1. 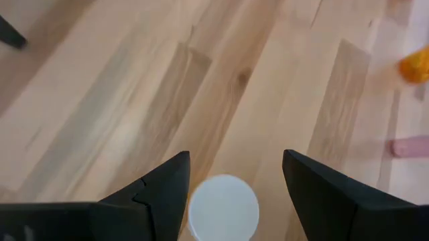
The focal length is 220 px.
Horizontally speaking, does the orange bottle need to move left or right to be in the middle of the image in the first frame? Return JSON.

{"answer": "left"}

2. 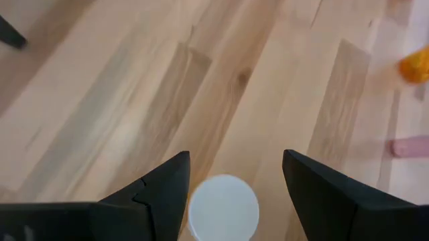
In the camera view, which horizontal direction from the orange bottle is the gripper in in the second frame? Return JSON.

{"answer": "left"}

